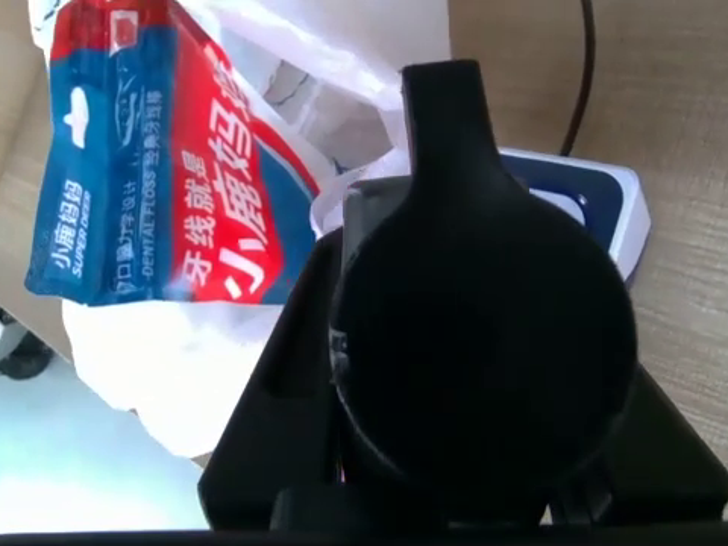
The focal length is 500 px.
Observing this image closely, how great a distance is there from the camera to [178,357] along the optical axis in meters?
0.261

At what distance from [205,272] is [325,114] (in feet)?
0.569

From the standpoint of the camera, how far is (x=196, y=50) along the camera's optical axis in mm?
230

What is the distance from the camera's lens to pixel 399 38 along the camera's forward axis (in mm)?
255

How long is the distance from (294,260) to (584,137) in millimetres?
162

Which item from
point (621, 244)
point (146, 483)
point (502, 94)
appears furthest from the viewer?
point (146, 483)

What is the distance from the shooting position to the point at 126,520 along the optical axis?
4.566 feet

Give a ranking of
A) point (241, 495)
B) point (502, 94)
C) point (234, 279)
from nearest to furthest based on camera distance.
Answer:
point (241, 495) < point (234, 279) < point (502, 94)

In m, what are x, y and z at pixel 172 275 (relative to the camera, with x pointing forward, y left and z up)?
(0.193, 0.073, -0.001)

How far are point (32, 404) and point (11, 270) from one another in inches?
59.51

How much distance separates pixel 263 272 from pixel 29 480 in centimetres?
190.4

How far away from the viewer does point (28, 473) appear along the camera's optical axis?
1675 millimetres

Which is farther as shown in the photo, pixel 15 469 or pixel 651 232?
pixel 15 469

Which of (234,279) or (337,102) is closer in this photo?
(234,279)

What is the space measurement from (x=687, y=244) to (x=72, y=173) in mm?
259

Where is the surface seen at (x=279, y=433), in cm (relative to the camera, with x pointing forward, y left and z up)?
(7.7, 1.3, -2.4)

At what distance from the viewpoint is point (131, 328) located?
28.6cm

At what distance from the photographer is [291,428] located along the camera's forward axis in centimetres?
7.7

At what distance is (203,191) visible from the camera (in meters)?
0.212

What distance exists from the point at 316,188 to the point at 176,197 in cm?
9.2

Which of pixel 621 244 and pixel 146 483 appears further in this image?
pixel 146 483

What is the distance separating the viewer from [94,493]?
1491 mm

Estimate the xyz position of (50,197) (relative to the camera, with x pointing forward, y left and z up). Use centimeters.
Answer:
(18.4, 11.4, 2.7)
